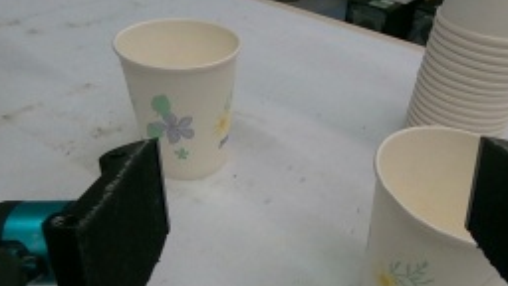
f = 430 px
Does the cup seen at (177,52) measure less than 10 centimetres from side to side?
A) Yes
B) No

A

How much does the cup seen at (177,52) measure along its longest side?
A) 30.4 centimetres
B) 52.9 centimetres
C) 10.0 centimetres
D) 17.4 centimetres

C

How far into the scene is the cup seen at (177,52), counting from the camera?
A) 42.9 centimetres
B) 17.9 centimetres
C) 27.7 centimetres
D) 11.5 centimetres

C

